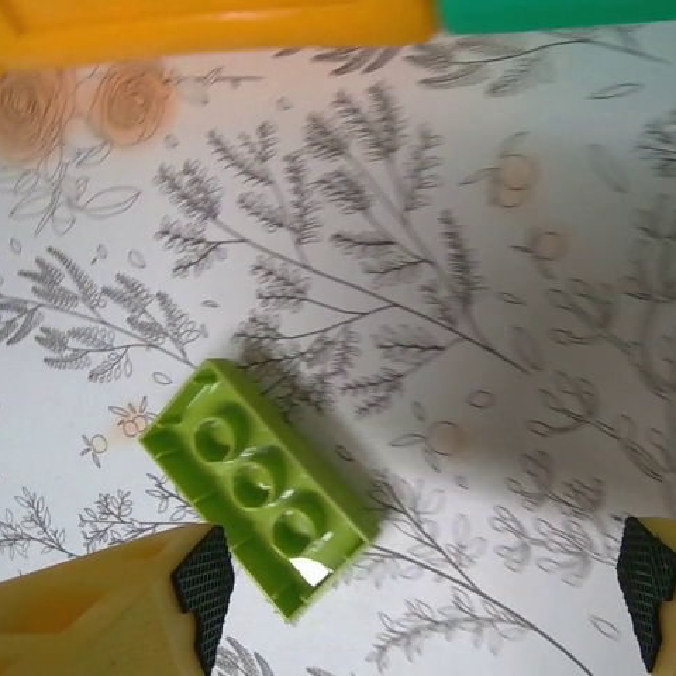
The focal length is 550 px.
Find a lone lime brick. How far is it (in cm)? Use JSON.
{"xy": [259, 486], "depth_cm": 14.7}
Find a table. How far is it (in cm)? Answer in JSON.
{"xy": [597, 282], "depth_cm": 13.3}
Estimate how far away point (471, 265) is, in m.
0.14
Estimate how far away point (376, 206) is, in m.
0.15
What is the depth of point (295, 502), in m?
0.14
